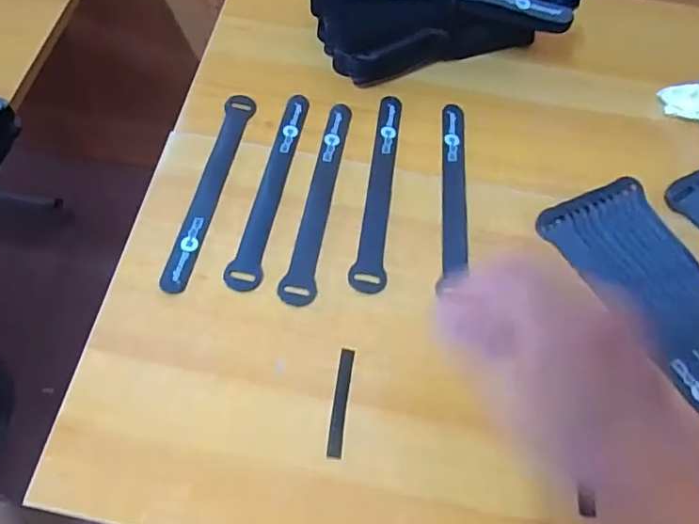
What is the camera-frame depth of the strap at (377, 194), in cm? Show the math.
Opposite edges: (382, 99), (365, 293)
True size across the view ≈ 16.1 cm
Apparent size = √((382 − 365)² + (293 − 99)²) = 195 px
Focal length ≈ 530 px
Distance = focal length × true size / apparent size = 530 × 16.1 / 195 = 43.8 cm
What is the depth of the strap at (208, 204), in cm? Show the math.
Opposite edges: (244, 95), (167, 293)
True size across the view ≈ 17.4 cm
Apparent size = √((244 − 167)² + (293 − 95)²) = 212 px
Distance = focal length × true size / apparent size = 530 × 17.4 / 212 = 43.5 cm
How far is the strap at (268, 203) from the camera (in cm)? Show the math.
Opposite edges: (306, 98), (234, 291)
True size across the view ≈ 16.9 cm
Apparent size = √((306 − 234)² + (291 − 98)²) = 206 px
Distance = focal length × true size / apparent size = 530 × 16.9 / 206 = 43.5 cm
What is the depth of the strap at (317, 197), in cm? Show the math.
Opposite edges: (350, 110), (292, 306)
True size across the view ≈ 16.5 cm
Apparent size = √((350 − 292)² + (306 − 110)²) = 204 px
Distance = focal length × true size / apparent size = 530 × 16.5 / 204 = 42.9 cm
